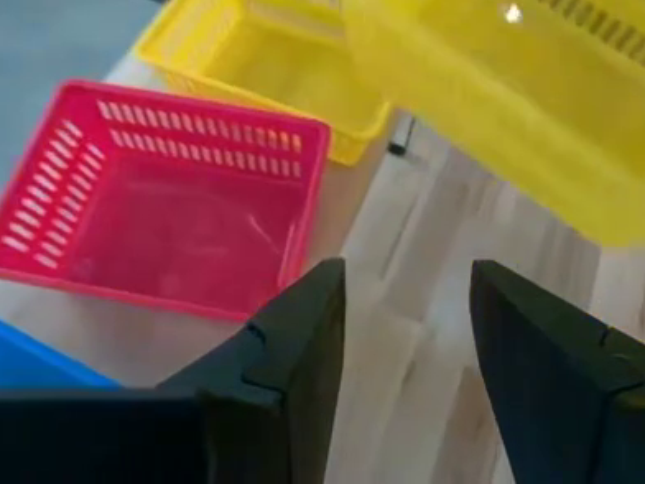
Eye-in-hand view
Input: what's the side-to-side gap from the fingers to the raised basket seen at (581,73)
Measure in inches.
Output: right: 3.8 in
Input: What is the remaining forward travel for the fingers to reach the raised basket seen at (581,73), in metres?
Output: 0.179 m
